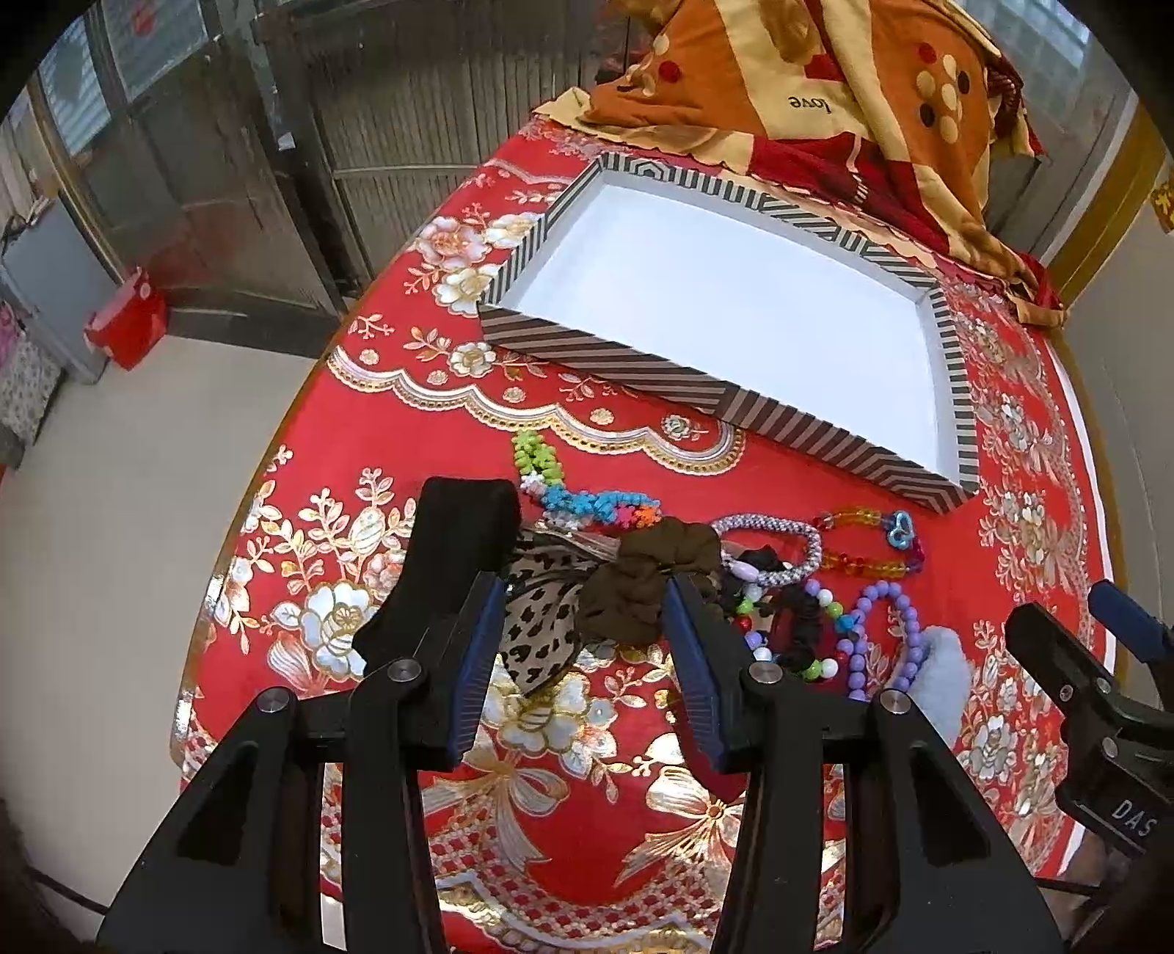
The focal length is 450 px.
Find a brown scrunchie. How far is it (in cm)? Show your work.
Position in the image: (621, 597)
Edge pixels: (580, 634), (714, 531)
Size in pixels = √((714 - 580)² + (634 - 531)²) = 169 px
Real size ≈ 6.7 cm
Distance from the camera = focal length · real size / size in pixels = 450 · 6.7 / 169 = 17.8 cm
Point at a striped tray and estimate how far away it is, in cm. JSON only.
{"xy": [511, 329], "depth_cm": 24.6}
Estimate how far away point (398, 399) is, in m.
0.25
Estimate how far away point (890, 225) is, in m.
0.37
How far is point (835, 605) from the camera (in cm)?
20.1
